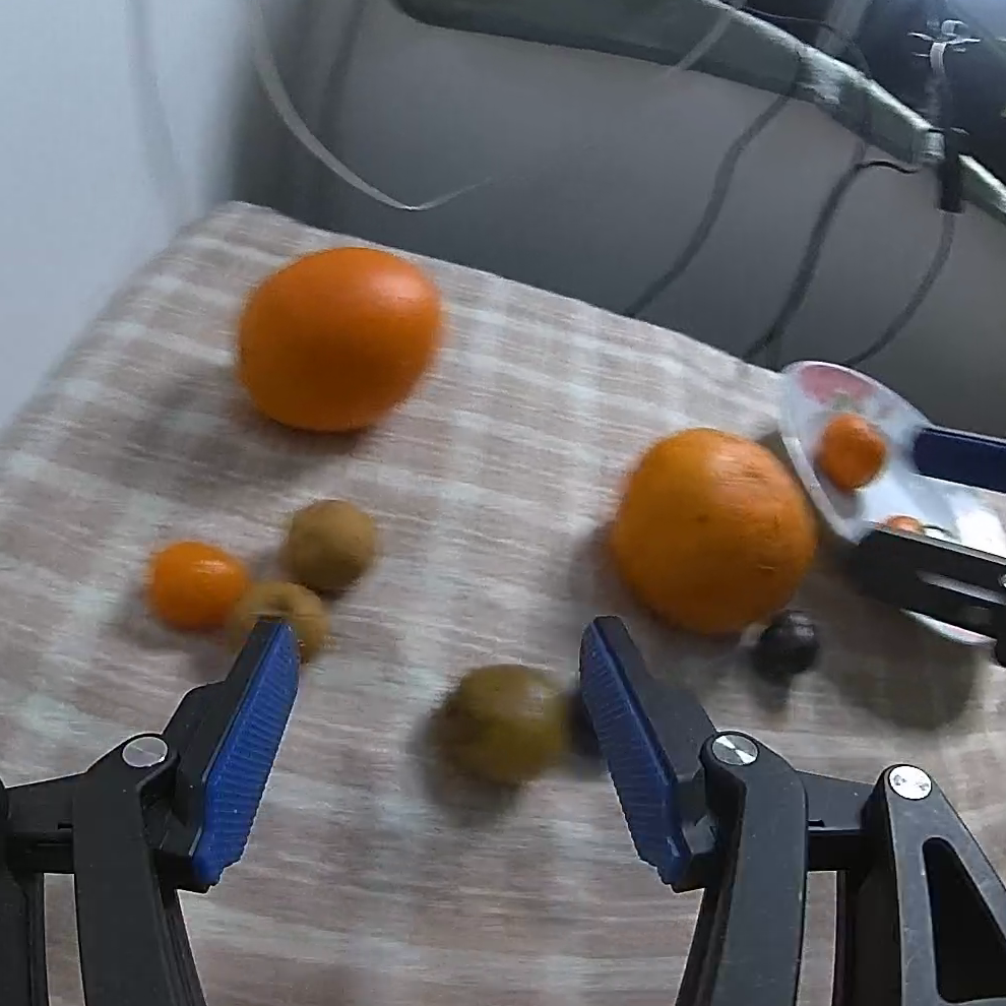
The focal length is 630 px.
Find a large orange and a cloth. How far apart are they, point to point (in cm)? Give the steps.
Large orange: pixel (336, 332), depth ~ 18.9 cm
Cloth: pixel (421, 942), depth ~ 12.0 cm
Gap across the image ~ 15.9 cm
Depth gap = 18.9 - 12.0 = 6.9 cm
Distance = sqrt(gap across the image**2 + depth gap**2) = sqrt(15.9**2 + 6.9**2) = 17.3 cm
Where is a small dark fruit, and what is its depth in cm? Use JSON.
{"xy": [788, 644], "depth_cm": 19.2}
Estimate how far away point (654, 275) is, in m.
0.462
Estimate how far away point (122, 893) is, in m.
0.050
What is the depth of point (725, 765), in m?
0.070
